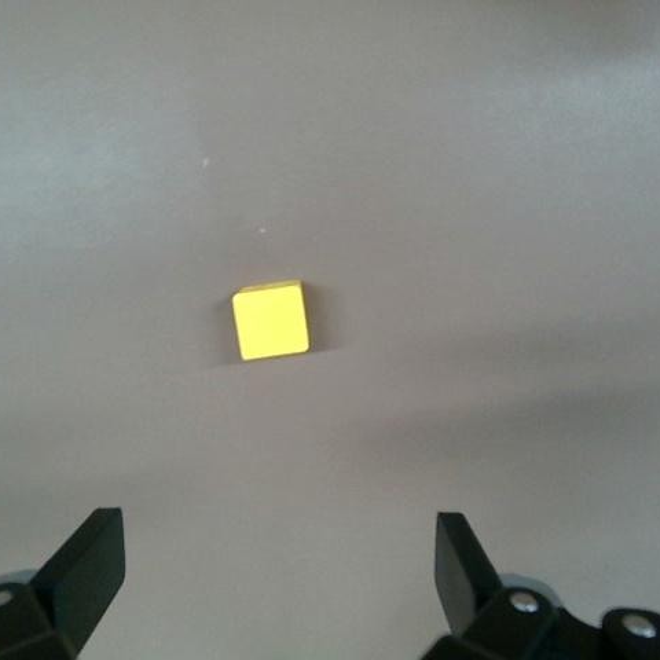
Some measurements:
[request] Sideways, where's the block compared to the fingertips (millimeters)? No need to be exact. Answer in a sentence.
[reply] The left-right offset of the block with respect to the end effector is 23 millimetres to the left.
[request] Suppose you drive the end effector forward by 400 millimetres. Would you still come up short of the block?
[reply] nope
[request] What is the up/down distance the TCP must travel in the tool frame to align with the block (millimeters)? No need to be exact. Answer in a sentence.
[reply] In the end effector's frame, the block's up/down displacement from the approach line is 43 millimetres up.
